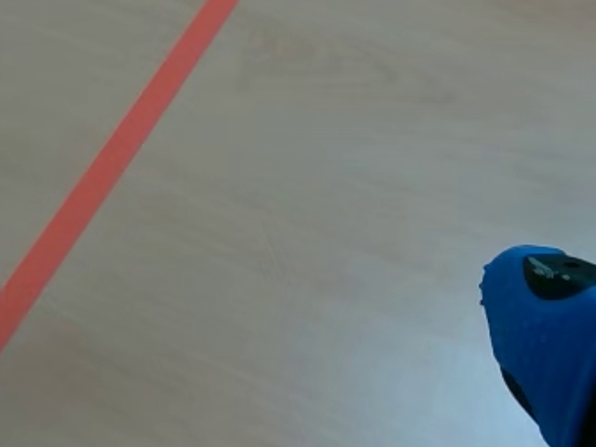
[request] From the camera, how far is pixel (x=284, y=227)?
[reply] about 37.2cm
[request] From the camera, how far is pixel (x=447, y=52)?
[reply] about 44.4cm
[request] From the camera, how far is pixel (x=380, y=71)?
[reply] about 43.5cm
